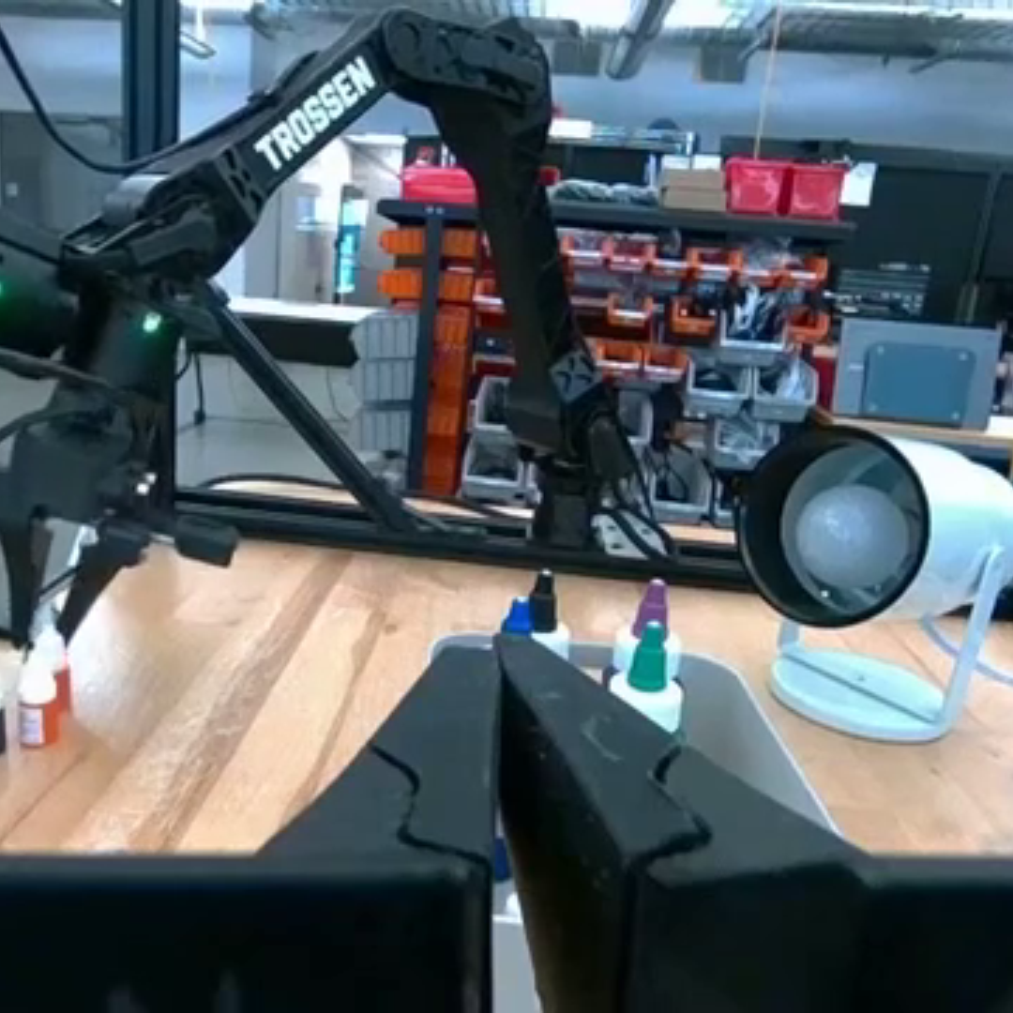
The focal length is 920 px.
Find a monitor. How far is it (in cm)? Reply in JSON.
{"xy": [913, 372], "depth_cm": 215.1}
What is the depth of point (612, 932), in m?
0.062
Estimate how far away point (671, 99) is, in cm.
430.0
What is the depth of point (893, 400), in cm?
216.7
